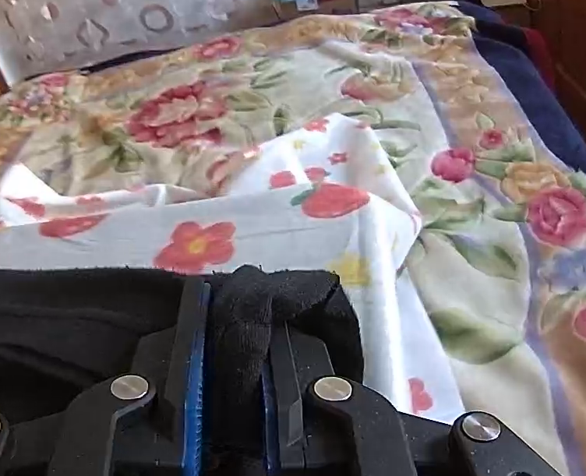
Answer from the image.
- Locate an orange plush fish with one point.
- I don't see the orange plush fish anywhere in the frame.
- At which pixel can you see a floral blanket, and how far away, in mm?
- (315, 114), 927 millimetres
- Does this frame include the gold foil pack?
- no
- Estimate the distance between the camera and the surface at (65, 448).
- ~62 millimetres
